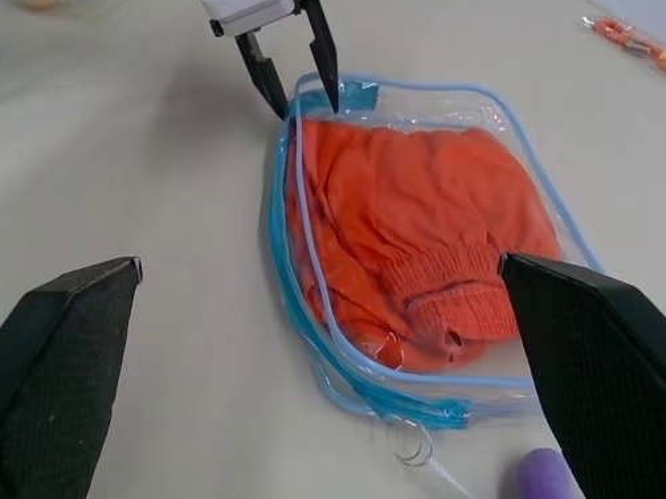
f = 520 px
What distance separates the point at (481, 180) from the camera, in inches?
13.1 in

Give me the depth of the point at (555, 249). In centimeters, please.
32.3 cm

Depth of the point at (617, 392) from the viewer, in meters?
0.070 m

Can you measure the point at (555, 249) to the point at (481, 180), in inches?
2.4 in

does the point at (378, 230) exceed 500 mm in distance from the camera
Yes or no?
no

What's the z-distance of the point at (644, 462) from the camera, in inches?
2.6 in

